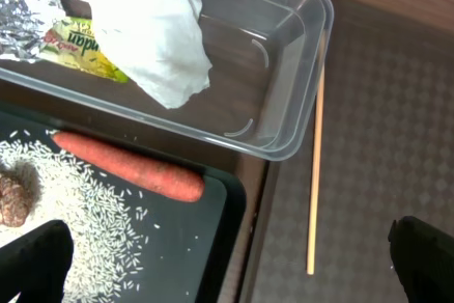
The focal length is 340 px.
Q1. In gripper coordinates, how is the foil wrapper offset from the fingertips?
A1. That's 180 mm left, 28 mm up and 220 mm forward.

Q2. What is the distance between the camera and the white tissue?
A2. I'd estimate 291 mm.

Q3. how far ahead of the gripper tips is the carrot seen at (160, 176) along its axis
A3. About 161 mm.

Q4. Are my finger tips less than 470 mm off from the yellow-green packet seen at (69, 49)? Answer yes or no.
A4. Yes

Q5. Compute the lateral displacement of the carrot from the center of the fingertips.
A5. 61 mm left, more or less.

Q6. Lateral offset direction of the white tissue relative to the TCP: left or right?
A6. Should be left.

